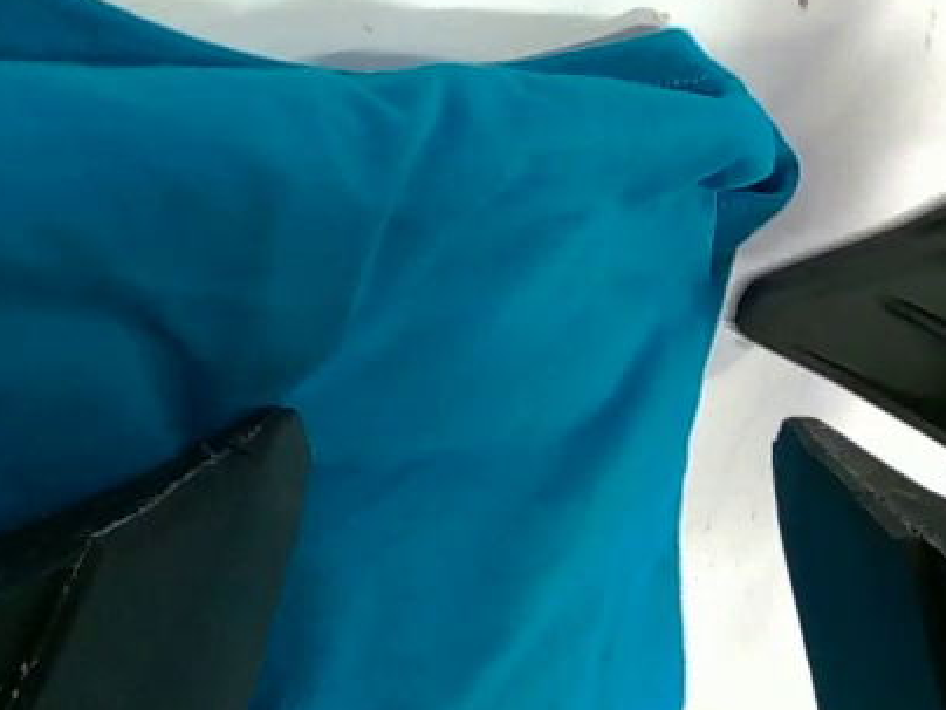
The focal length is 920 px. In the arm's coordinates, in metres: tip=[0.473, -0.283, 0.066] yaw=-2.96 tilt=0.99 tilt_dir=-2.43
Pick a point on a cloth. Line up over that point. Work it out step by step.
Cloth: pixel (125, 235)
Where the gripper would land: (426, 389)
Gap right in the image: about -0.049 m
Gap up in the image: about 0.044 m
Image right, in the arm's axes = (cos(yaw), sin(yaw)) = (cos(-2.96), sin(-2.96)) = (-0.984, -0.181)
Image up, in the arm's axes = (-sin(yaw), cos(yaw)) = (0.181, -0.984)
Move = gap right * image right + gap up * image up = -0.049 * (-0.984, -0.181) + 0.044 * (0.181, -0.984) = (0.056, -0.034) m
Goal = tip + move = (0.473, -0.283) + (0.056, -0.034) = (0.529, -0.317) m
Distance to move = sqrt(0.056^2 + (-0.034)^2) = 0.066 m
Lined up already (within 0.02 m)? 0.066 >= 0.02, so no
